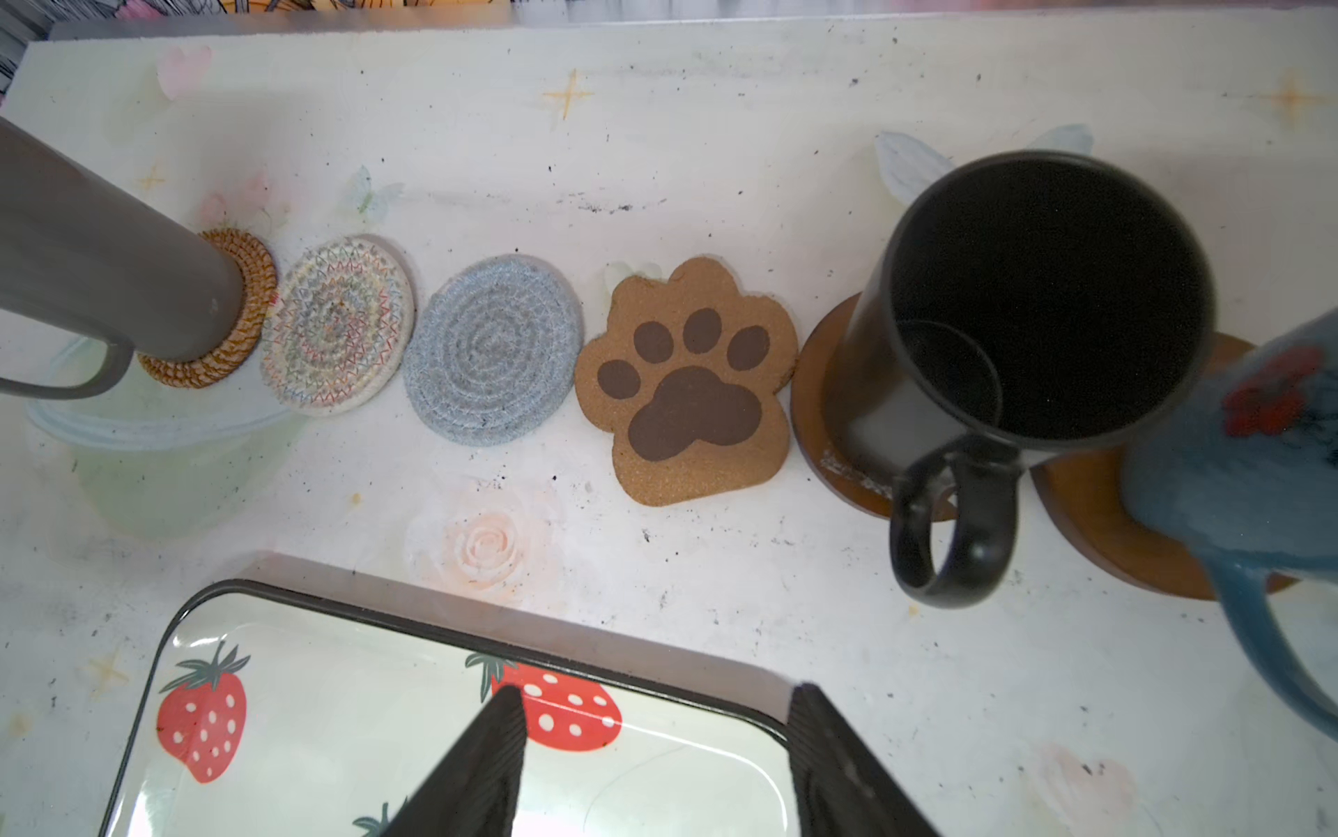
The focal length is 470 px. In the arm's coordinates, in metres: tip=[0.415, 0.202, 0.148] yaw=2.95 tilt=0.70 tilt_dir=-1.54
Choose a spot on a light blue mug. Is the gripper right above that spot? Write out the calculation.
Light blue mug: at (1196, 460)
Going straight down, the gripper lands at: (704, 616)
Offset right in the picture ≈ 0.168 m
Offset up in the picture ≈ 0.056 m
Picture right, in the arm's axes = (cos(yaw), sin(yaw)) = (cos(2.95), sin(2.95)) = (-0.982, 0.190)
Picture up, in the arm's axes = (-sin(yaw), cos(yaw)) = (-0.190, -0.982)
Move = offset right × picture right + offset up × picture up = 0.168 × (-0.982, 0.190) + 0.056 × (-0.190, -0.982) = (-0.176, -0.023) m
New position = tip + move = (0.415, 0.202) + (-0.176, -0.023) = (0.239, 0.179) m
Distance to move = √((-0.176)² + (-0.023)²) = 0.177 m
Lined up (within 0.02 m)? 0.177 ≥ 0.02, so no
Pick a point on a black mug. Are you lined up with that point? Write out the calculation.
Black mug: at (1028, 333)
Going straight down, the gripper lands at: (704, 616)
Offset right in the picture ≈ 0.131 m
Offset up in the picture ≈ 0.106 m
Picture right, in the arm's axes = (cos(yaw), sin(yaw)) = (cos(2.95), sin(2.95)) = (-0.982, 0.190)
Picture up, in the arm's axes = (-sin(yaw), cos(yaw)) = (-0.190, -0.982)
Move = offset right × picture right + offset up × picture up = 0.131 × (-0.982, 0.190) + 0.106 × (-0.190, -0.982) = (-0.149, -0.079) m
New position = tip + move = (0.415, 0.202) + (-0.149, -0.079) = (0.266, 0.123) m
Distance to move = √((-0.149)² + (-0.079)²) = 0.169 m
Lined up (within 0.02 m)? 0.169 ≥ 0.02, so no
